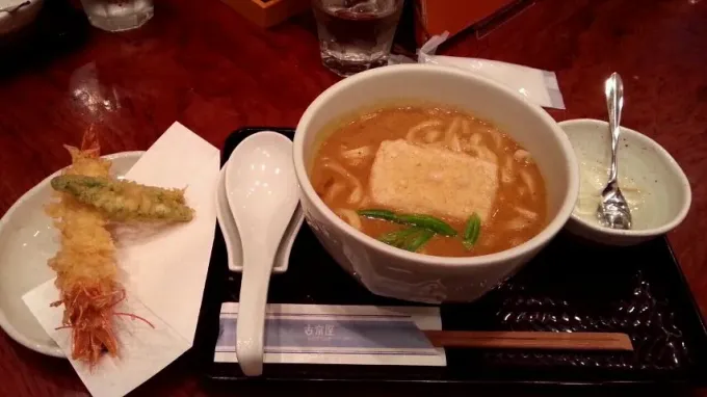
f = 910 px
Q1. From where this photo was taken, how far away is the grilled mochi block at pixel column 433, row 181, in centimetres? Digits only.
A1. 57.9

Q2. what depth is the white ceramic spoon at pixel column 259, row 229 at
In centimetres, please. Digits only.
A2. 59.5

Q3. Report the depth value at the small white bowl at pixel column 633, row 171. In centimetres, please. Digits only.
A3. 67.7

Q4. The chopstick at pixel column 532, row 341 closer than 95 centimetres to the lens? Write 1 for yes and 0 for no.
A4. 1

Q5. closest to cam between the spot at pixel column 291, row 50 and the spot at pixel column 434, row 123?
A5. spot at pixel column 434, row 123

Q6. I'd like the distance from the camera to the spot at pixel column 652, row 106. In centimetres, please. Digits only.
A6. 78.0

